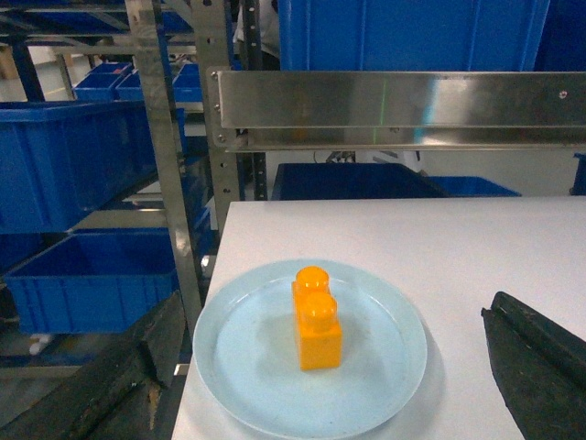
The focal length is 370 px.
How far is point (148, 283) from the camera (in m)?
0.89
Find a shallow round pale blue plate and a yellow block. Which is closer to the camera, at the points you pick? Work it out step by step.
Shallow round pale blue plate: pixel (244, 352), depth ≈ 29.0 cm
Yellow block: pixel (318, 329), depth ≈ 25.8 cm
Depths: 25.8 < 29.0
Closer to the camera: yellow block
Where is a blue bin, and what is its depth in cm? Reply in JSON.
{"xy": [82, 292], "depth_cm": 89.1}
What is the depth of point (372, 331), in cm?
31.2
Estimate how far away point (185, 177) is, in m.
0.65
